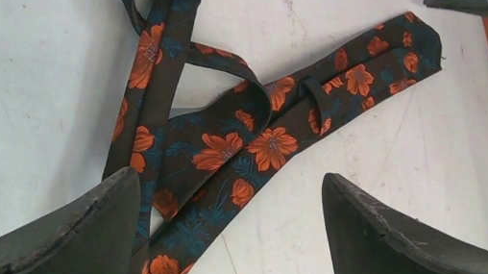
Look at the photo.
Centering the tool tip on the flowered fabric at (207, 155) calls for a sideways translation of 1.6 cm left.
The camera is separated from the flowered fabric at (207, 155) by 27.9 cm.
